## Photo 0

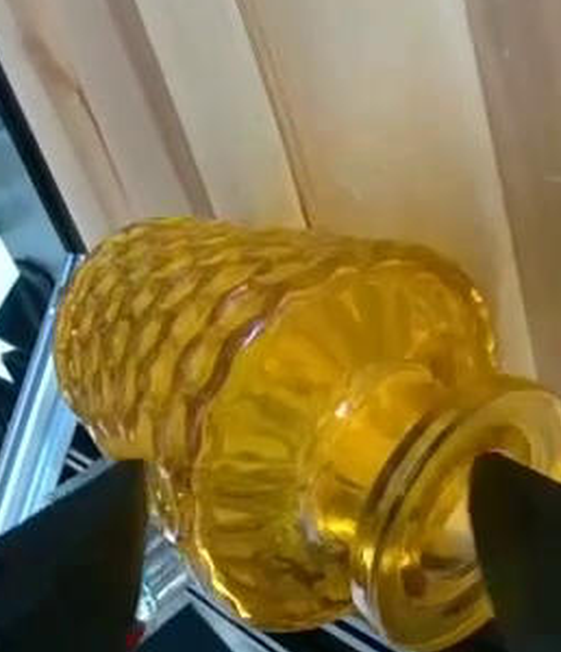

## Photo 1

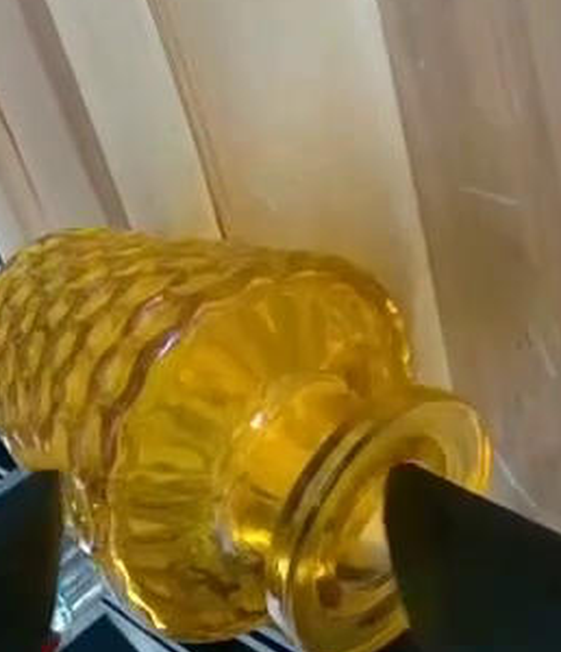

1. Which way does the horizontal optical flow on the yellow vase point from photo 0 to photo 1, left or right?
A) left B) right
A
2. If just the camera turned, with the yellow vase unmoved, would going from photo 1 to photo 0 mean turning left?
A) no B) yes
B
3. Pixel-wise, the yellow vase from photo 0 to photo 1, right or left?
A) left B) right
A
